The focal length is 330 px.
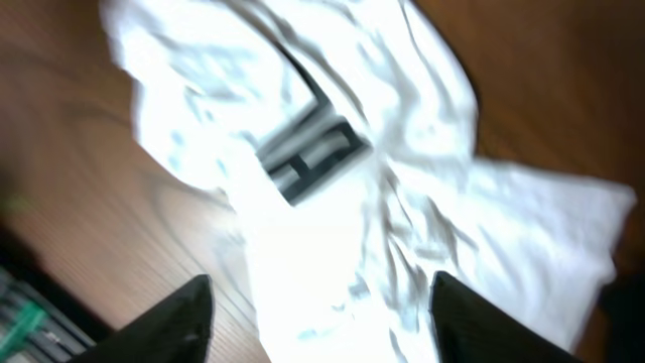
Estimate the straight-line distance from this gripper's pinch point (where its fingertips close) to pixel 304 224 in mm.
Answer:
200

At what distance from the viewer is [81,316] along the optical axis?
0.355 m

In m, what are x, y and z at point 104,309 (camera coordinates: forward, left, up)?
(0.354, 0.235, -0.141)

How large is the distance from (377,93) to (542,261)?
21.3 centimetres

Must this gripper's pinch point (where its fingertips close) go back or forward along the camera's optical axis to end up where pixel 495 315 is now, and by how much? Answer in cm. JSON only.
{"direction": "back", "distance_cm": 2.7}

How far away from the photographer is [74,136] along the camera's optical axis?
33.7 cm

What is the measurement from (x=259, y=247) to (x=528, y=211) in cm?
24.8

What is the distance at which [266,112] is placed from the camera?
0.279 meters

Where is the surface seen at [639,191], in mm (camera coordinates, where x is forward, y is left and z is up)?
(277, -274, -9)

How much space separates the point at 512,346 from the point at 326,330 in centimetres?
28.1

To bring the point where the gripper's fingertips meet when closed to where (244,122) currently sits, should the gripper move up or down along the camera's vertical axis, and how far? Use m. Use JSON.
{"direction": "up", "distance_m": 0.084}

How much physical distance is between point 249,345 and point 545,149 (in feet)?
1.113

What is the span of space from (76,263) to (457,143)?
1.349 ft

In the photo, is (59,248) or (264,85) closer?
(264,85)

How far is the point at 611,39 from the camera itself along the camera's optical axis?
0.267m

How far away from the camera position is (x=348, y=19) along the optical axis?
0.286 meters

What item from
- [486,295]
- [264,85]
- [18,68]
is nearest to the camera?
[264,85]

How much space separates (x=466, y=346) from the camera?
7.6 centimetres

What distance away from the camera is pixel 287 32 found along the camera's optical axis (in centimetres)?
29.5

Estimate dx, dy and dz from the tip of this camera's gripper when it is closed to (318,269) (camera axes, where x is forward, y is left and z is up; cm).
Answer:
(20.4, 0.0, -4.7)

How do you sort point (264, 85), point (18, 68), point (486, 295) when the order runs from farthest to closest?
point (18, 68) → point (486, 295) → point (264, 85)

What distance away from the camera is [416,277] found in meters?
0.299

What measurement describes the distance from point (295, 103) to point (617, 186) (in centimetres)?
28.6

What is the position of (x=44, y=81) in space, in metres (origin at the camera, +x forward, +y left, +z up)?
(0.333, 0.283, 0.102)

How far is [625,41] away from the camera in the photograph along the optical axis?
0.266 m

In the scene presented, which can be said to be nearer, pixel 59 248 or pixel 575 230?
pixel 575 230

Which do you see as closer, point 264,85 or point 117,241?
point 264,85
